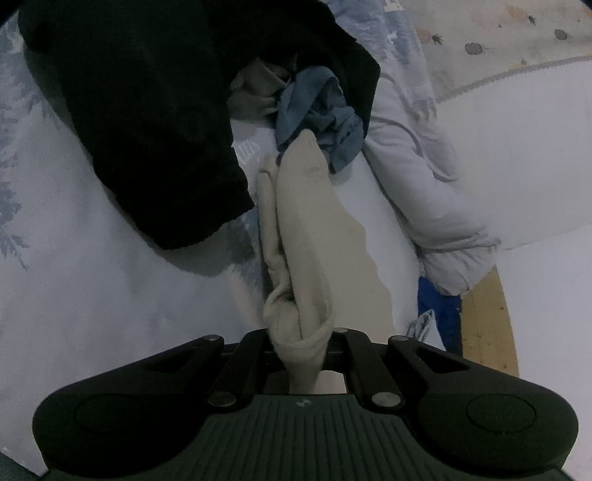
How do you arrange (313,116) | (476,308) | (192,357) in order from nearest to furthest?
(192,357) → (313,116) → (476,308)

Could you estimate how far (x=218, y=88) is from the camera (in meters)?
0.14

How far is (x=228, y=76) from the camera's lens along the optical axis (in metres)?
0.17

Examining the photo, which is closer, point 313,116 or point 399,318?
point 313,116

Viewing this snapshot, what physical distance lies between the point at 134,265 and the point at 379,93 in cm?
59.9

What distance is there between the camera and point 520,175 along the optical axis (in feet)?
3.61

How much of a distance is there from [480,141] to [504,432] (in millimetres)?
1410

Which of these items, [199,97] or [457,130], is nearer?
[199,97]

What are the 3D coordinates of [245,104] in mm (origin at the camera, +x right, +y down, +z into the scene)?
(-60, -143, 236)

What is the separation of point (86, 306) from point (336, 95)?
0.35 metres

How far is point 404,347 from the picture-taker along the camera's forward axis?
85 millimetres

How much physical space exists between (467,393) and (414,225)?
775mm

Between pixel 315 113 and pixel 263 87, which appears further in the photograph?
pixel 315 113

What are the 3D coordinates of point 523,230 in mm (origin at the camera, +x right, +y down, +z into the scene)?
(1326, -129, 1305)

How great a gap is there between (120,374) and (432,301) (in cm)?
100.9

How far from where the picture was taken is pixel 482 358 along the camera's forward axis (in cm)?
104.3

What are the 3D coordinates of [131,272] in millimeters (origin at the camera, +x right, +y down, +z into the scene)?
(-98, 12, 131)

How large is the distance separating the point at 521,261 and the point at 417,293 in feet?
3.50

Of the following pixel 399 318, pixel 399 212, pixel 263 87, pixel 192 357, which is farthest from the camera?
pixel 399 212

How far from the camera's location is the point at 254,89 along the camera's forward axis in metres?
0.24

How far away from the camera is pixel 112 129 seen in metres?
0.10

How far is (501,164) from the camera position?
110.1 cm

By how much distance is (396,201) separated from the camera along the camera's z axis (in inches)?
27.63
